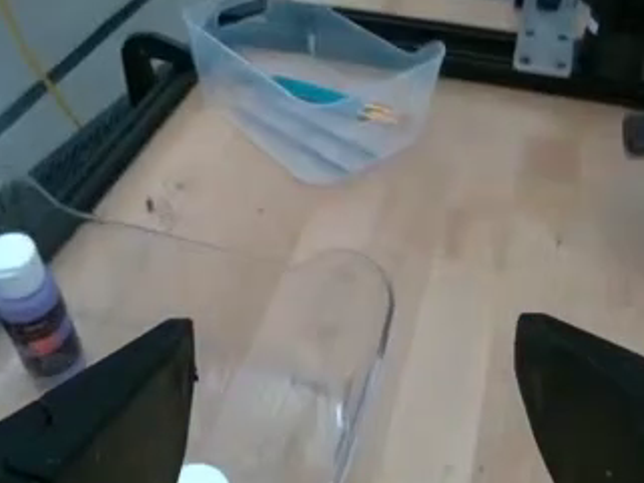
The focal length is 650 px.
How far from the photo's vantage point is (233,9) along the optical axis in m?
0.59

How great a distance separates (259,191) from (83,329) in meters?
0.17

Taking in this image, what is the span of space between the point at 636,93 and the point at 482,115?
13.5 centimetres

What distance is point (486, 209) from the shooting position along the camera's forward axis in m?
0.49

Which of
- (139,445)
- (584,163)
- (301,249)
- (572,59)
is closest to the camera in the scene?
(139,445)

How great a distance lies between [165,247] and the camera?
1.507 ft

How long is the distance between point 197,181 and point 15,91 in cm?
182.8

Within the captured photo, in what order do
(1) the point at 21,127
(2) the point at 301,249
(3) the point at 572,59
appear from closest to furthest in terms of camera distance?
(2) the point at 301,249
(3) the point at 572,59
(1) the point at 21,127

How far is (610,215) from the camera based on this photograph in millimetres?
487

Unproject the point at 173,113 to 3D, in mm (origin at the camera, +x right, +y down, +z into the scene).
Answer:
(-133, -114, 569)

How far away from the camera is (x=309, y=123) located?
470 millimetres

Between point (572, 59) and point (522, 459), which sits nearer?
point (522, 459)

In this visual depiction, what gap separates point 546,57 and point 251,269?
1.154ft

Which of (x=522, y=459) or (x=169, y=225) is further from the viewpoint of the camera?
(x=169, y=225)

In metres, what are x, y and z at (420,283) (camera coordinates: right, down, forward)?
(0.065, 0.028, 0.439)

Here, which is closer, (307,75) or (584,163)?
(584,163)

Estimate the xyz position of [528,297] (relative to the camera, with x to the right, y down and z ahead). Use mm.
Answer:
(134, 36, 432)

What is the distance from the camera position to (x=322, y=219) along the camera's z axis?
48.1cm

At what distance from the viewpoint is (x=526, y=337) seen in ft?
0.34

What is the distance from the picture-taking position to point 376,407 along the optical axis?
376 mm

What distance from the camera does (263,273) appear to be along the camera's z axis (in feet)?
1.46

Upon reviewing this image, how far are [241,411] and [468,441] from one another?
4.98 inches

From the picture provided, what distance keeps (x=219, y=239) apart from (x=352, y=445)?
179mm
